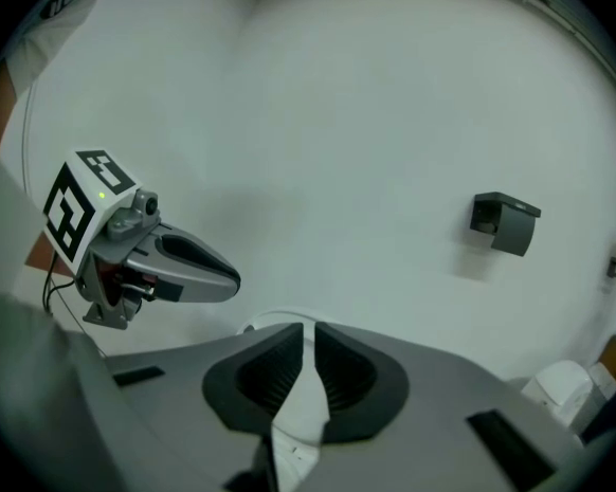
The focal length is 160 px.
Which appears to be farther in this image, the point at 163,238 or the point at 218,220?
the point at 218,220

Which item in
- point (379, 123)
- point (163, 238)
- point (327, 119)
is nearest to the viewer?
point (163, 238)

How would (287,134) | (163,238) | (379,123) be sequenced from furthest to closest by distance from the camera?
(287,134), (379,123), (163,238)

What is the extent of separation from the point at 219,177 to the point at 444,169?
2.732ft

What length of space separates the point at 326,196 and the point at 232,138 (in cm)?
49.7

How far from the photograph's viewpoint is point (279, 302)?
0.64 metres

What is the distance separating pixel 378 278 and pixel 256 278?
1.572ft

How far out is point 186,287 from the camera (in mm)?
107

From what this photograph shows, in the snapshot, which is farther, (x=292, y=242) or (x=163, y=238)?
(x=292, y=242)

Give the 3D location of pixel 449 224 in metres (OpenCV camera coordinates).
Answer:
(0.398, -0.059, 0.363)

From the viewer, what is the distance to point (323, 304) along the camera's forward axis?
560 mm

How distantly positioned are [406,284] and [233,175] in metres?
0.76

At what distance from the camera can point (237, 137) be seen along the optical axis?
1.824 ft

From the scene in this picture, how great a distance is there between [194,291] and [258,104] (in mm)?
719

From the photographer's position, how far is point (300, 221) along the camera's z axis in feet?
1.74

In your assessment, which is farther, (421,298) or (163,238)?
(421,298)

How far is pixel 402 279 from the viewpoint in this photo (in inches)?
17.44

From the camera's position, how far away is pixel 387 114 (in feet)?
1.18

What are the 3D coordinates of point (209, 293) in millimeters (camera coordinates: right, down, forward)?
(-84, 41, 120)

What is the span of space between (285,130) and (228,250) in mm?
556

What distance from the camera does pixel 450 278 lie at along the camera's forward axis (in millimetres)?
386

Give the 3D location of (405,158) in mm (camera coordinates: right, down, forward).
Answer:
(274, -245, 373)

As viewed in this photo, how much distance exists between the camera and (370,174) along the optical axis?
41.9 cm
